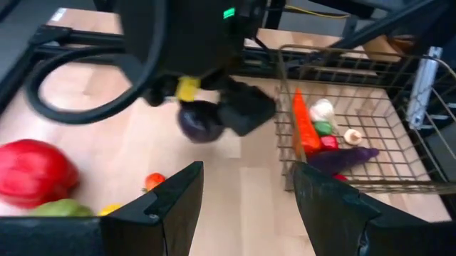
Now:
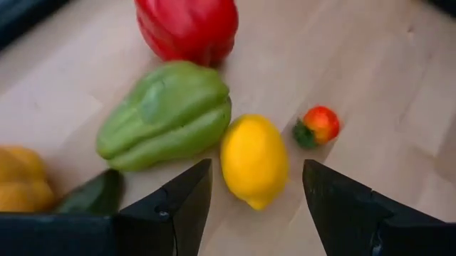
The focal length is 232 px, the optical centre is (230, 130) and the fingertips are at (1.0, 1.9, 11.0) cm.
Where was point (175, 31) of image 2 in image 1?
[26, 192]
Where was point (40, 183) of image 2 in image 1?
out of view
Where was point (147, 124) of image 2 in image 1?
out of view
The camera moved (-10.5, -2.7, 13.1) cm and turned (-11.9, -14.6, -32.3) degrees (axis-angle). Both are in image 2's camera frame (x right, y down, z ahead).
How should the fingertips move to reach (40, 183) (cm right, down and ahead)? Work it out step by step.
In image 1: out of view, so can't triangulate
Depth: about 15.1 cm
Right of the camera = (x - centre x) * depth / focal length = (40 - 230) * 15.1 / 232 = -12.4 cm
Down from the camera = (y - centre y) * depth / focal length = (183 - 130) * 15.1 / 232 = 3.4 cm
From the fingertips = (right, down, depth) - fingertips = (-12.4, 3.4, 15.1) - (1.0, 1.9, 11.0) = (-13.4, 1.5, 4.1) cm
Would closing now pinch that exact spot? no
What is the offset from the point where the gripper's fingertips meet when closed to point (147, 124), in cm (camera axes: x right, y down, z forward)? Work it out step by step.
In image 1: out of view, so can't triangulate
Depth: about 15.1 cm
Right of the camera = (x - centre x) * depth / focal length = (147 - 230) * 15.1 / 232 = -5.4 cm
Down from the camera = (y - centre y) * depth / focal length = (124 - 130) * 15.1 / 232 = -0.4 cm
From the fingertips = (right, down, depth) - fingertips = (-5.4, -0.4, 15.1) - (1.0, 1.9, 11.0) = (-6.4, -2.3, 4.1) cm
Would closing now pinch that exact spot? no
